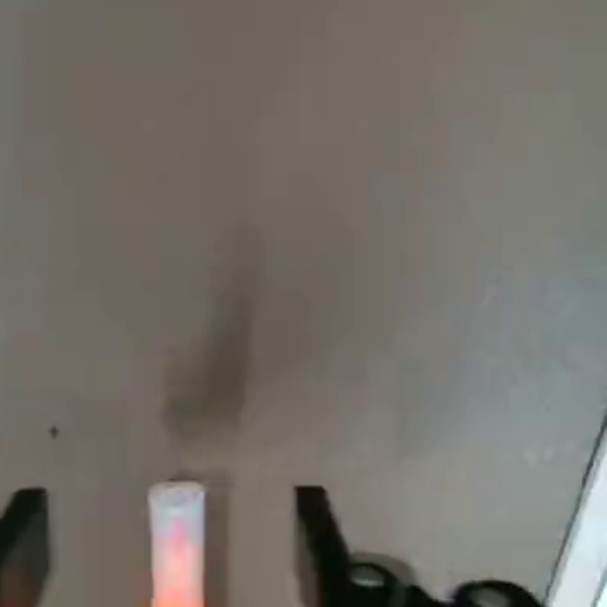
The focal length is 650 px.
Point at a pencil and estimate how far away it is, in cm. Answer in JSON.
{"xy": [170, 586], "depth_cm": 18.5}
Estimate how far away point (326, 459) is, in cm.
18.3
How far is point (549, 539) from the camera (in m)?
0.185
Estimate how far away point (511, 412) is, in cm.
17.6
